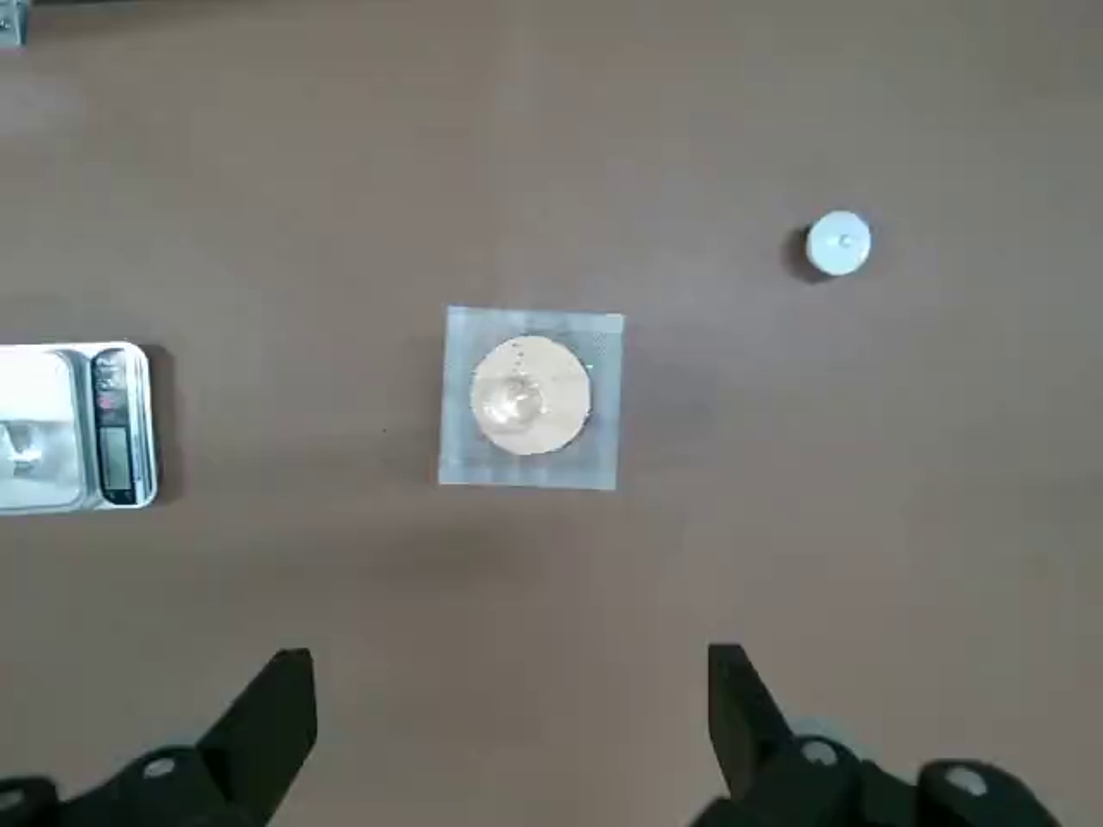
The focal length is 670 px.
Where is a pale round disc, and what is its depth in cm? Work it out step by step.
Position in the image: (548, 431)
Opposite edges: (471, 396), (590, 396)
Size in pixels = 590 - 471 = 119 px
Physical size ≈ 8.3 cm
Depth = focal length · physical size / size in pixels = 670 · 8.3 / 119 = 46.7 cm
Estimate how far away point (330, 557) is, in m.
0.610
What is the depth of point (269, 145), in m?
0.586
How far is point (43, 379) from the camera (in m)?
0.571
